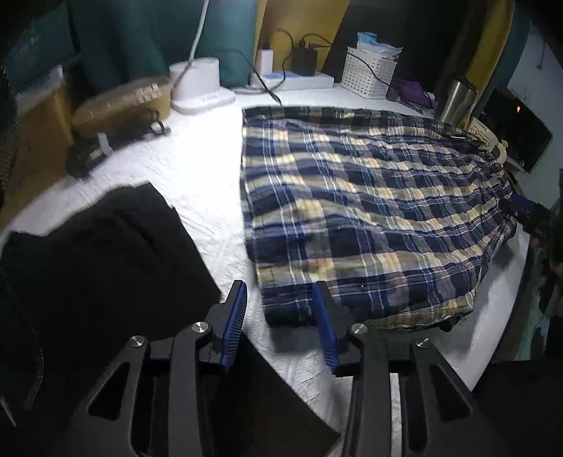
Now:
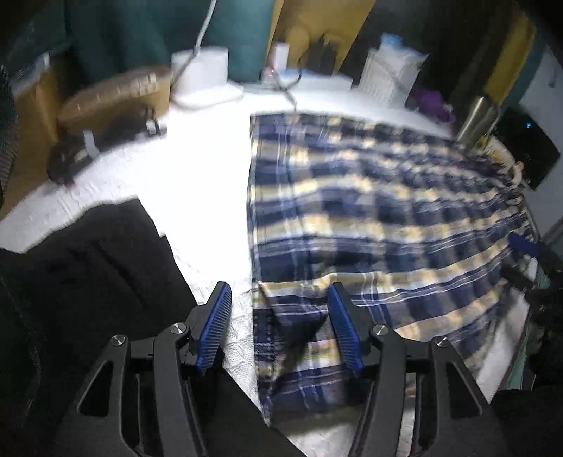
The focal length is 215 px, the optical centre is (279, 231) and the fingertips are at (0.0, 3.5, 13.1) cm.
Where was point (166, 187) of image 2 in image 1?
[174, 173]
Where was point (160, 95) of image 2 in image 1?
[162, 100]
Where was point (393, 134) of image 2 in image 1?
[371, 118]
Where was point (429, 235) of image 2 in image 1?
[402, 197]
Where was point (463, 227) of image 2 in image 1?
[437, 191]
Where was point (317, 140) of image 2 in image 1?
[300, 129]
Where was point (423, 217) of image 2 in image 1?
[396, 182]
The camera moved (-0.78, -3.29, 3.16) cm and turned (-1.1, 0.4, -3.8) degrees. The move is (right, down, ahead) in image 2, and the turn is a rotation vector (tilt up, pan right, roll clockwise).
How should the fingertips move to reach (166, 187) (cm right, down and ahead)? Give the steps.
Same point in image 1: (174, 173)
Lens distortion: too large to triangulate
Depth ≈ 16.1 cm
Right of the camera ≈ -9.5 cm
Down from the camera ≈ -3.8 cm
Offset = (right, down, depth) - fingertips = (-9.5, -3.8, 16.1) - (0.0, 3.5, 13.1) = (-9.5, -7.3, 3.0) cm
Between the fingers? no
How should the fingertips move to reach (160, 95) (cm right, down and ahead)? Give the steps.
Same point in image 1: (162, 100)
Lens distortion: too large to triangulate
Depth ≈ 19.7 cm
Right of the camera ≈ -14.7 cm
Down from the camera ≈ -17.0 cm
Offset = (right, down, depth) - fingertips = (-14.7, -17.0, 19.7) - (0.0, 3.5, 13.1) = (-14.7, -20.5, 6.6) cm
Between the fingers? no
